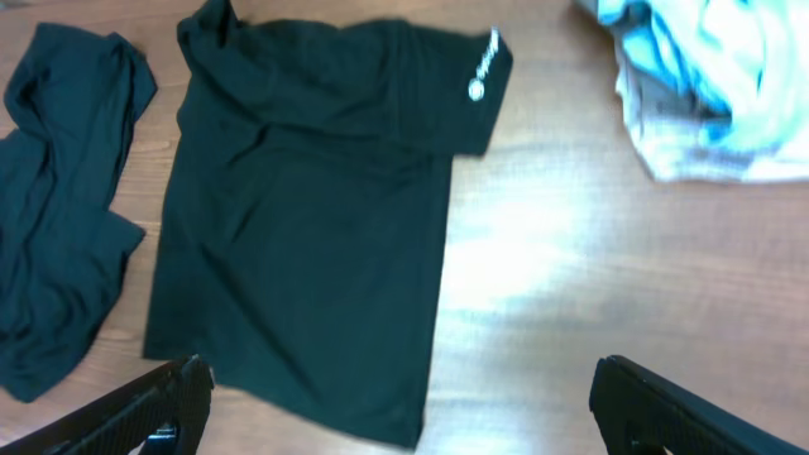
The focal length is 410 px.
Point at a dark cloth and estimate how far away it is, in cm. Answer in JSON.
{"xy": [80, 90], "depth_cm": 65.5}
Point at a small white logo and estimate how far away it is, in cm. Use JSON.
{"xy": [475, 84], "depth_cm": 47.8}
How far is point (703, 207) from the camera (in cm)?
40.5
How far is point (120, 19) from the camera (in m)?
0.67
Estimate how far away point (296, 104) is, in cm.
52.3
